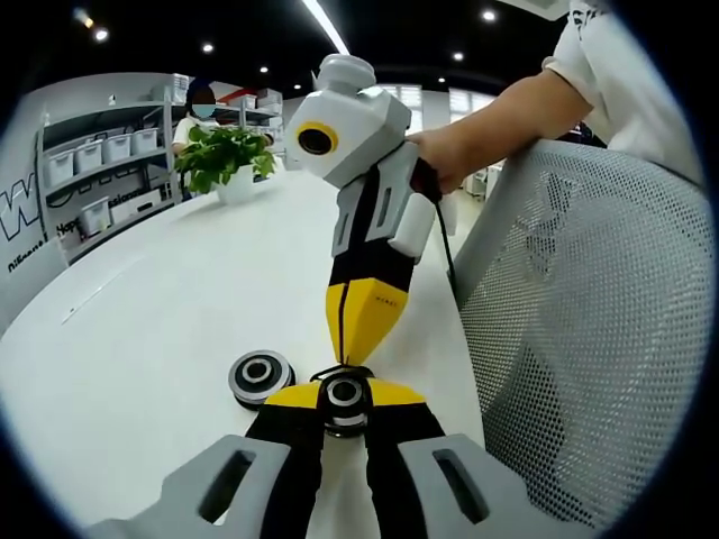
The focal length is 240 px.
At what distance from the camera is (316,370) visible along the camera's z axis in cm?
15.7

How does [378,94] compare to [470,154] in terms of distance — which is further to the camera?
[470,154]

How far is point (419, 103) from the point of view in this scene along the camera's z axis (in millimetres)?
4374

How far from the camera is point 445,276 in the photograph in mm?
263

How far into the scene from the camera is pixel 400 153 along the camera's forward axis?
0.421 feet

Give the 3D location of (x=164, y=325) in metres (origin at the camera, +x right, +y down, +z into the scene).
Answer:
(-0.205, 0.055, 0.191)

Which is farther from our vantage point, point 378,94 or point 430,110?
point 430,110

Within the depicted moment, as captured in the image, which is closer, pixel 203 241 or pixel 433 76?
pixel 203 241

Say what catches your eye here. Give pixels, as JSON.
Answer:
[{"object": "rubber ring", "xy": [334, 372]}]

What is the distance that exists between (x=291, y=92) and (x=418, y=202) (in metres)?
6.16

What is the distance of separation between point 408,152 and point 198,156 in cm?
76.0

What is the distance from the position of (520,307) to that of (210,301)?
0.30m

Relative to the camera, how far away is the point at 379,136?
0.401ft

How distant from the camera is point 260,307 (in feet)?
0.73

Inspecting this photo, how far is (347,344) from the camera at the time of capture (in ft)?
0.39

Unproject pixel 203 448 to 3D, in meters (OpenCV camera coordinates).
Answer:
(-0.093, 0.107, 0.093)

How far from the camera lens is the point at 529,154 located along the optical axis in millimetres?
178

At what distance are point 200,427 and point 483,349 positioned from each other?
22.7cm
